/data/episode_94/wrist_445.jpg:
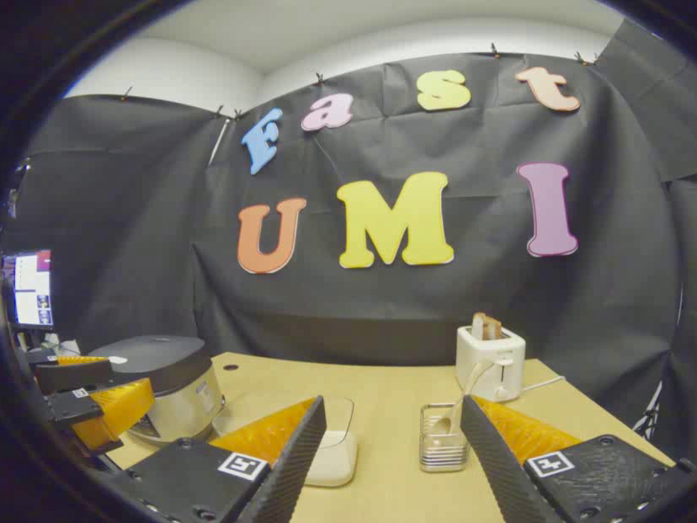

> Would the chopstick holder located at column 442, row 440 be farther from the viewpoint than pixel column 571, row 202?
no
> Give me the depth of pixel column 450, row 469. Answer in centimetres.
25.2 cm
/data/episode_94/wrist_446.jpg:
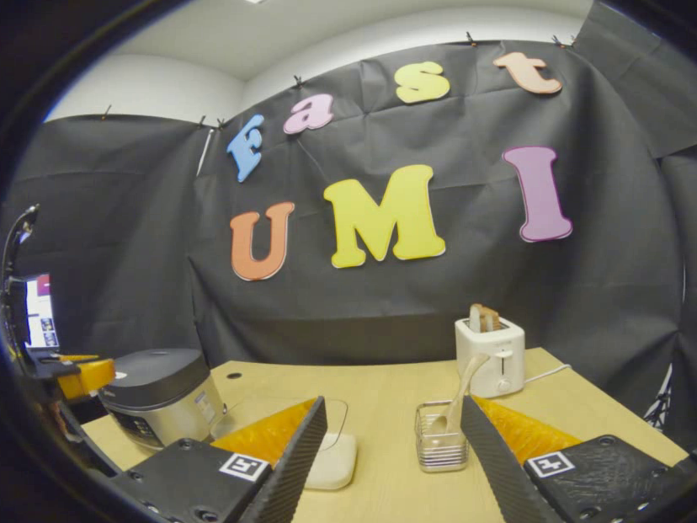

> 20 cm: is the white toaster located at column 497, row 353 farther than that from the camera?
yes
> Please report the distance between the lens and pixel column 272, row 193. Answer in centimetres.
104.2 cm
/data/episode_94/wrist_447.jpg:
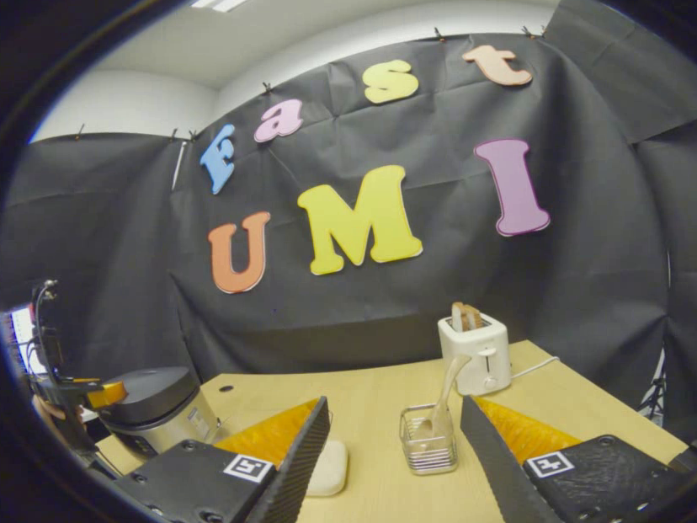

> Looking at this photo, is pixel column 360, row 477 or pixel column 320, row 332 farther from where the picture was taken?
pixel column 320, row 332
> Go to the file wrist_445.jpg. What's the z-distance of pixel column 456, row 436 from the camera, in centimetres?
25.9 cm
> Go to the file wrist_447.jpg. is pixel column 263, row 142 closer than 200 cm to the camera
yes
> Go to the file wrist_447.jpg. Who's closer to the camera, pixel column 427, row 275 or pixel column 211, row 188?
pixel column 427, row 275
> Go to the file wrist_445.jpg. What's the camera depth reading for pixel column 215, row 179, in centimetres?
118.2 cm
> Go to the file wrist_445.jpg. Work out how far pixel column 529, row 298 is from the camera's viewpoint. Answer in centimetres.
63.6 cm
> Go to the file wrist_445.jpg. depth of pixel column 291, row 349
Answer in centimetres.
93.8 cm
